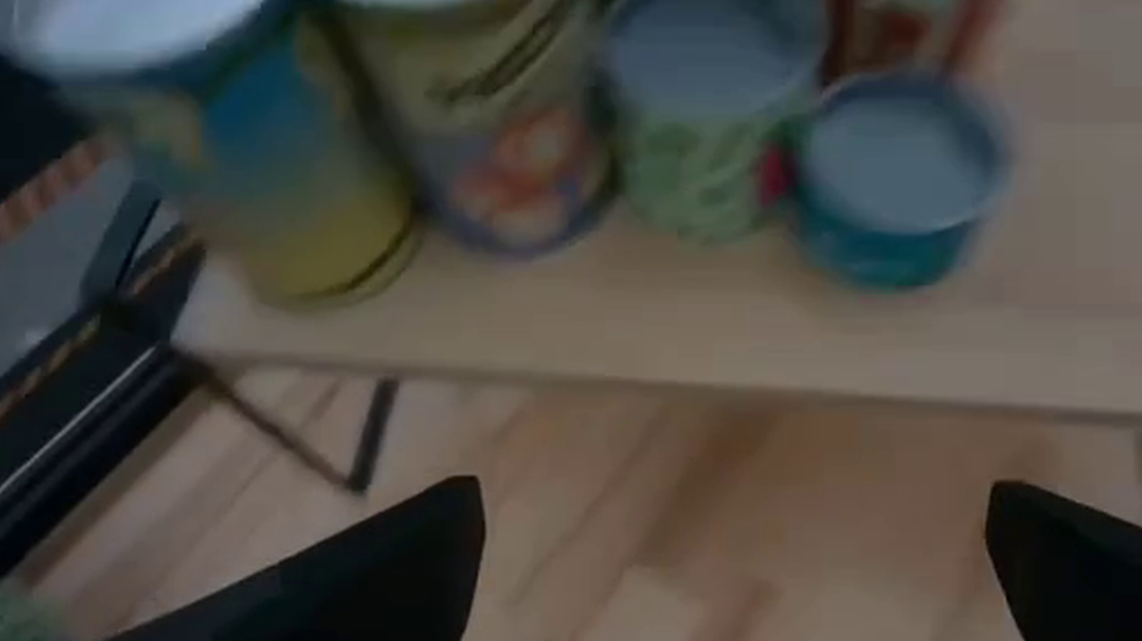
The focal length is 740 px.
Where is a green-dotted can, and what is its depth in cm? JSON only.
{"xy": [710, 57], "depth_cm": 21.6}
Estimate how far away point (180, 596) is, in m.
0.346
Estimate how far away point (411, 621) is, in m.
0.082
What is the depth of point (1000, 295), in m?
0.240
